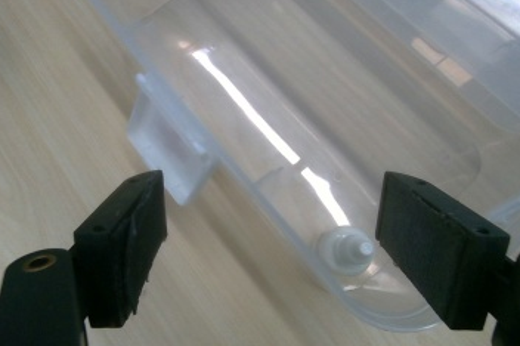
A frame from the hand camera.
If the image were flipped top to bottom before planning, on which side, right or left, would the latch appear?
left
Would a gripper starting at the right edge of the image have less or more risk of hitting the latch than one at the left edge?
less
